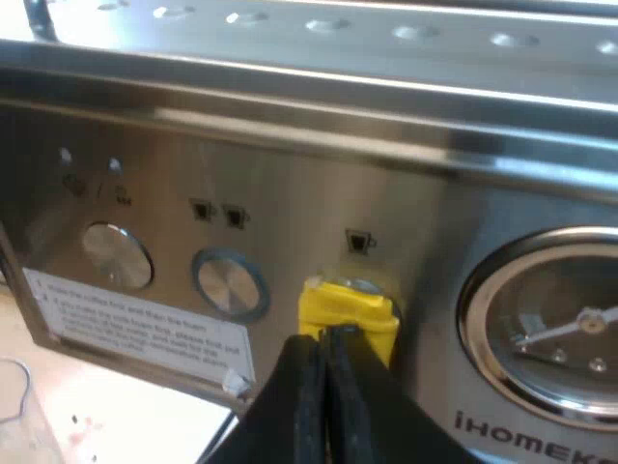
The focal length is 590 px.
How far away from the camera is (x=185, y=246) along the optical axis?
139 millimetres

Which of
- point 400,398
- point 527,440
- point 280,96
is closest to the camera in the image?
point 400,398

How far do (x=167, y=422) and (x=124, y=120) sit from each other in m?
0.337

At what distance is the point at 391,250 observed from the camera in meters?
0.121

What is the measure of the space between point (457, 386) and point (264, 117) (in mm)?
75

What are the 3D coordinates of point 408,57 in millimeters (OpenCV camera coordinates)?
(18, -36, 117)

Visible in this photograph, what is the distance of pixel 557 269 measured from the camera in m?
0.112

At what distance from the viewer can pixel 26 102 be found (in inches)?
5.14

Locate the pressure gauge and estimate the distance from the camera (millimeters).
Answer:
(550, 323), 120 millimeters

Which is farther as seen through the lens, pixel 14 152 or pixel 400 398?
pixel 14 152

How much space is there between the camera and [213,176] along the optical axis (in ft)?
0.410

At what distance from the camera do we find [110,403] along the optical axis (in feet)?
1.443

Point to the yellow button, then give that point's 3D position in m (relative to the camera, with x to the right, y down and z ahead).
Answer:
[348, 305], at (0.007, 0.014, 0.128)

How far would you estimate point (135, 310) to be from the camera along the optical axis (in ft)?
0.520

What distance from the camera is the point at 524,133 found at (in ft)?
0.331

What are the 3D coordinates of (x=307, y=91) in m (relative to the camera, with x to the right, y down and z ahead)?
(-0.002, -0.028, 0.111)

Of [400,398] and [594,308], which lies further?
[594,308]

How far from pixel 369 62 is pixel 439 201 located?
0.030m

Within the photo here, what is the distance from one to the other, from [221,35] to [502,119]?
65 millimetres
